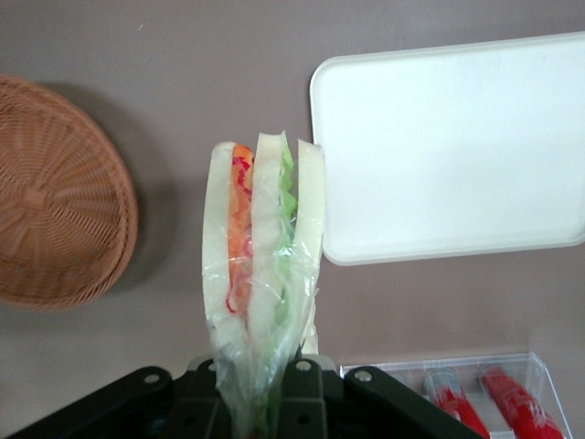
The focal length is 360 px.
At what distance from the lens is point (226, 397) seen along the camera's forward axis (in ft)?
0.338

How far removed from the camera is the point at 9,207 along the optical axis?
1.545 feet

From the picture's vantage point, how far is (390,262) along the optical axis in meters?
0.508

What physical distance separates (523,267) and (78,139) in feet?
2.070

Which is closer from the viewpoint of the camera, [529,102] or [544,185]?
[529,102]

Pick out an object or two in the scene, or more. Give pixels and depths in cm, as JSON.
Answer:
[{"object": "reddish-brown wicker basket", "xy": [57, 198], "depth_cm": 46.5}, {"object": "cream tray", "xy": [449, 145], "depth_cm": 45.3}, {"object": "sandwich", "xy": [264, 266], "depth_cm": 12.7}]

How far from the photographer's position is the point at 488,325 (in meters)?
0.541

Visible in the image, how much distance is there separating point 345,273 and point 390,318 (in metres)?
0.106

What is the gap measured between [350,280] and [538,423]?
0.957 feet

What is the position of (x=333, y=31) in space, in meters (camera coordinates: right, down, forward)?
(0.045, -0.226, 0.413)

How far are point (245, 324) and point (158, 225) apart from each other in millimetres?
413

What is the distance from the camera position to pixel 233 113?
443 mm

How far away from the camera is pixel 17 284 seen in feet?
1.602

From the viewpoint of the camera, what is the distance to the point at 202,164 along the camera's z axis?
1.521ft

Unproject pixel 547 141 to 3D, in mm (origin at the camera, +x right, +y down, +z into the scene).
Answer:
(323, -106, 451)

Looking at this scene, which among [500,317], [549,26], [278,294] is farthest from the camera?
[500,317]

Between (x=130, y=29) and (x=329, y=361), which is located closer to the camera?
(x=329, y=361)

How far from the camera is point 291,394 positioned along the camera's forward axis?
0.097 meters
